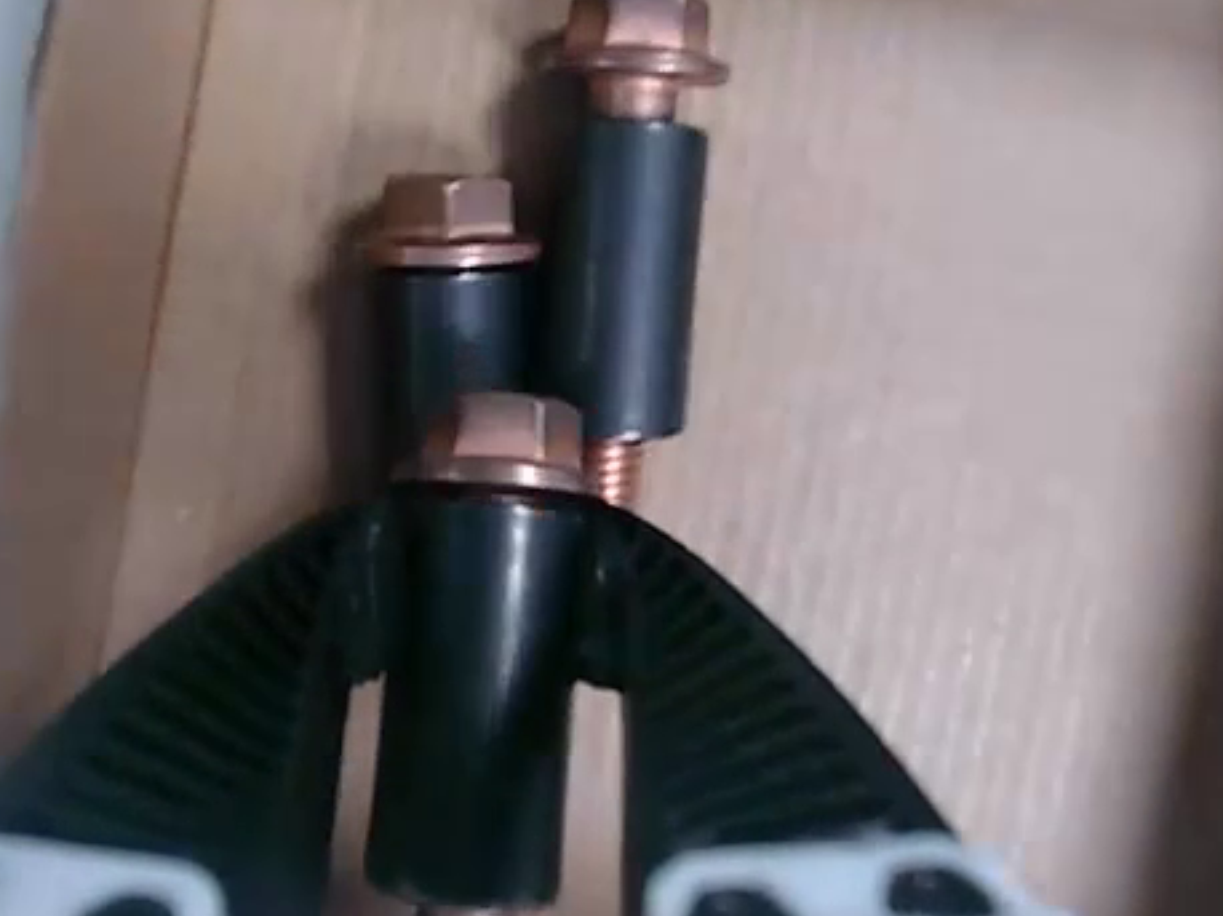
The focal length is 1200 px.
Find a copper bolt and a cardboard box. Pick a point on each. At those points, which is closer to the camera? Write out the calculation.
Copper bolt: at (636, 38), depth ≈ 13.6 cm
Cardboard box: at (1021, 372), depth ≈ 15.6 cm
Compare the depths: 13.6 < 15.6
Closer to the camera: copper bolt
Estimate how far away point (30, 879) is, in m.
0.072
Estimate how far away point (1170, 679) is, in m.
0.160
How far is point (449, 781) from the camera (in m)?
0.115
